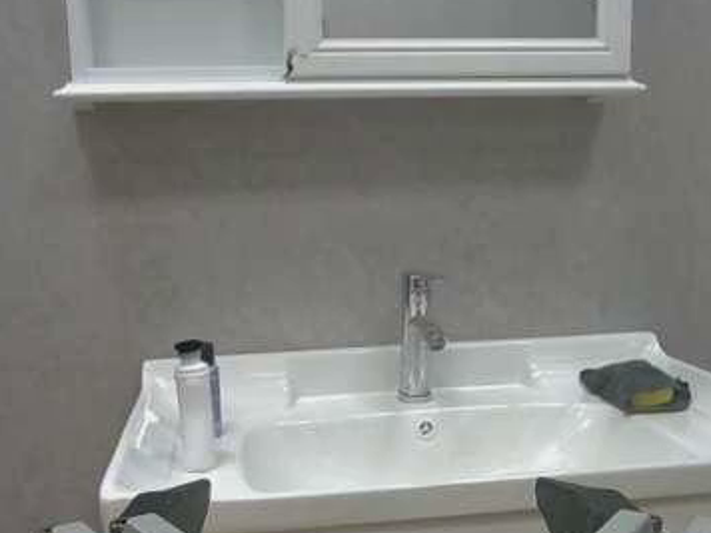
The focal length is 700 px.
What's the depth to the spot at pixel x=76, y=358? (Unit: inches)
38.8 in
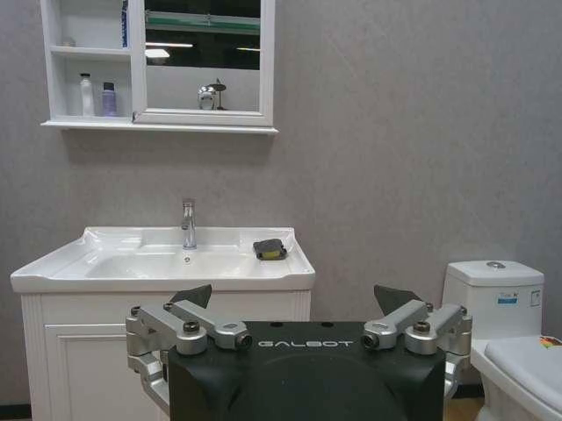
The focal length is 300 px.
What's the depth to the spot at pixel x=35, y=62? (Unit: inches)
40.8 in
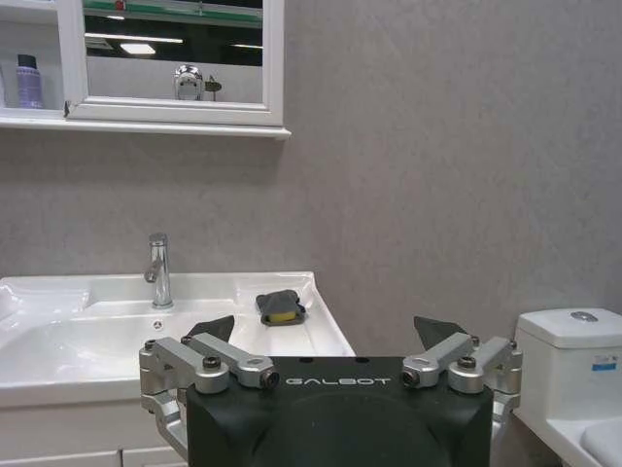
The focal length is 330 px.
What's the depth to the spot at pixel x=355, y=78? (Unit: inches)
35.6 in
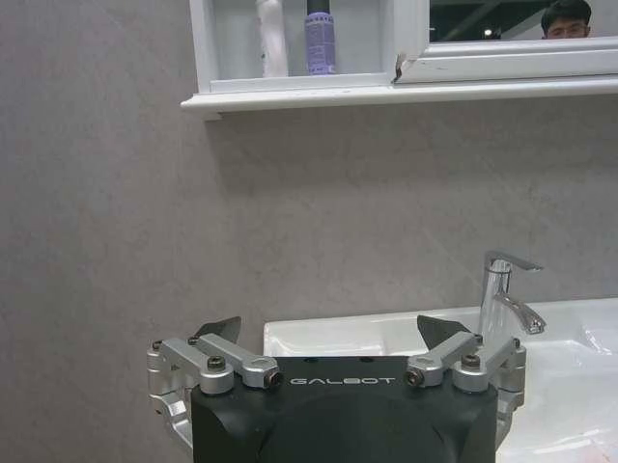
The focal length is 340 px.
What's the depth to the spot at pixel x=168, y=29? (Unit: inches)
20.8 in
